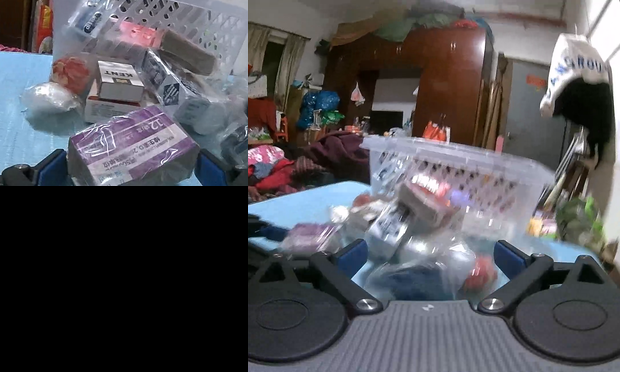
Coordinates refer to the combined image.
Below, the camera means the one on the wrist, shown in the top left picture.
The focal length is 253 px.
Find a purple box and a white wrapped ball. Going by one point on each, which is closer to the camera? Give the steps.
Purple box: pixel (134, 154), depth ≈ 12.9 cm
White wrapped ball: pixel (49, 98), depth ≈ 20.1 cm
Comparison: 12.9 < 20.1
Answer: purple box
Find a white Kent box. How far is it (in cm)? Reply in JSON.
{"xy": [118, 79], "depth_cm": 21.2}
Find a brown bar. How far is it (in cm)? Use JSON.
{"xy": [190, 52], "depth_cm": 23.0}
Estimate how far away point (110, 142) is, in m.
0.134
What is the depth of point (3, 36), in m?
2.104
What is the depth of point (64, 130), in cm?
20.5
